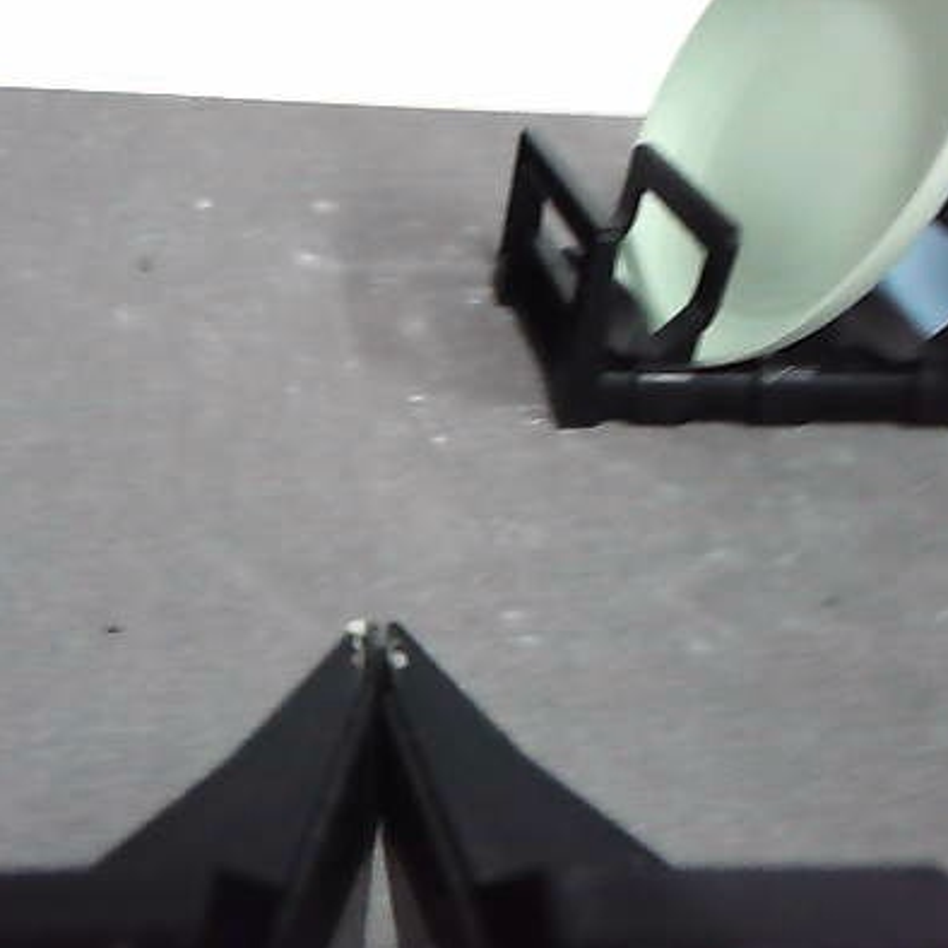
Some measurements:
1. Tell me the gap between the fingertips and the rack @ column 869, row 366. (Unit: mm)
371
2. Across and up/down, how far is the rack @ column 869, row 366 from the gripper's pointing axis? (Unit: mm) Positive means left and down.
-198, 55
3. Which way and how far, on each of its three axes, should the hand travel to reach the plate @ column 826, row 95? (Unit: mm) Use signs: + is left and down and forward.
-181, -47, 348
